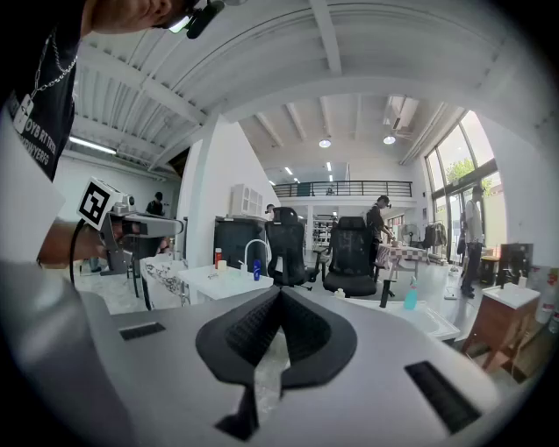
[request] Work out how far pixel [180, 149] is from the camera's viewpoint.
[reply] 208.3 cm
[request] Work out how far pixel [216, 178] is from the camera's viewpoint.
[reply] 148.9 cm
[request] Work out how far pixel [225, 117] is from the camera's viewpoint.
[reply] 143.5 cm
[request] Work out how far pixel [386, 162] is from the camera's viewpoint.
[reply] 533.5 cm
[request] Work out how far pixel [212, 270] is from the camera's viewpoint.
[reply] 119.0 cm
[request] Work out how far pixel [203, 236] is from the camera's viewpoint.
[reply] 135.9 cm
